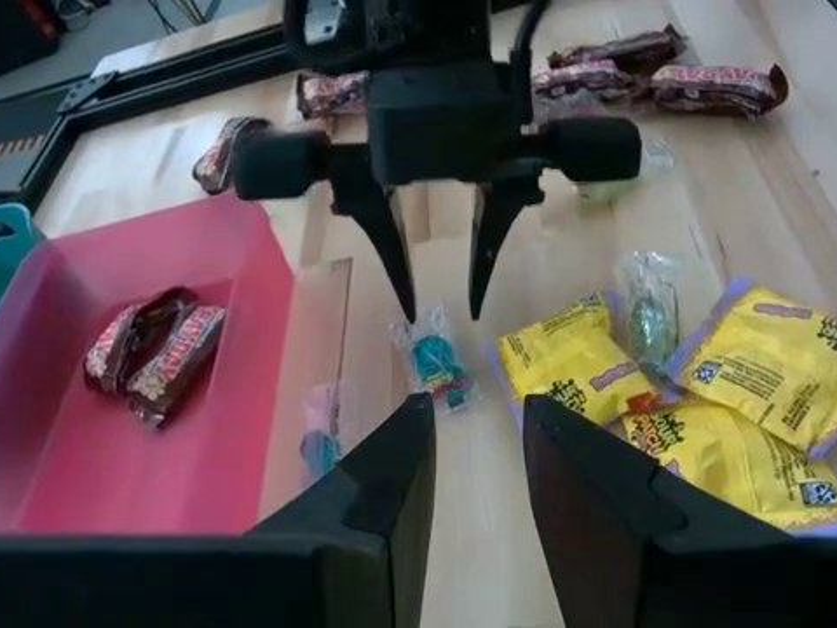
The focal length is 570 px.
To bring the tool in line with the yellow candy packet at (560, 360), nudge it right.
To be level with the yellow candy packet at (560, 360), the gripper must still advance 6.5 in.
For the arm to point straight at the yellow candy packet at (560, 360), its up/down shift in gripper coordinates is 2.4 in down.
